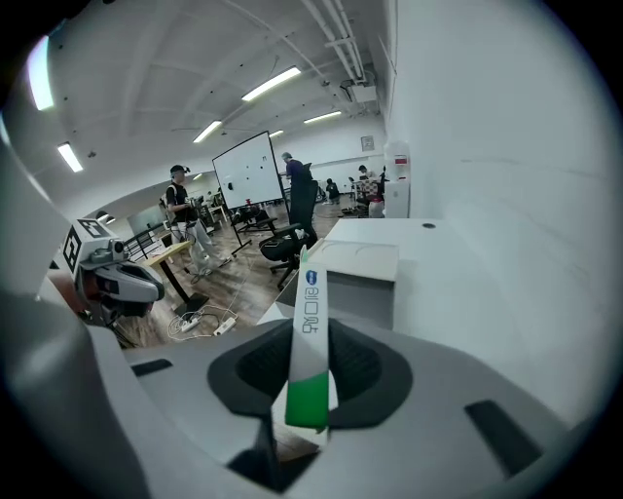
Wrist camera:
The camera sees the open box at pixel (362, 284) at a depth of 0.35 meters.
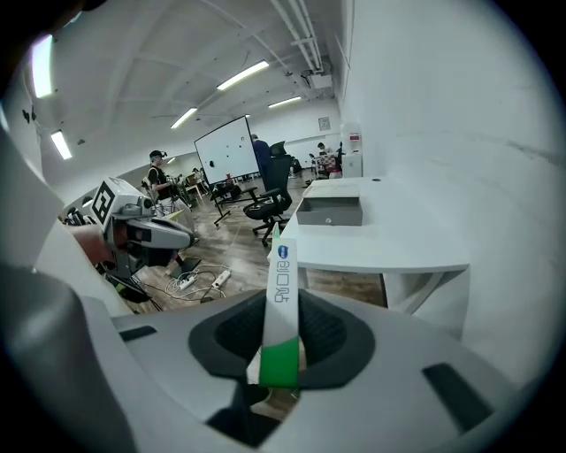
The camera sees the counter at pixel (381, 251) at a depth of 0.31 meters.
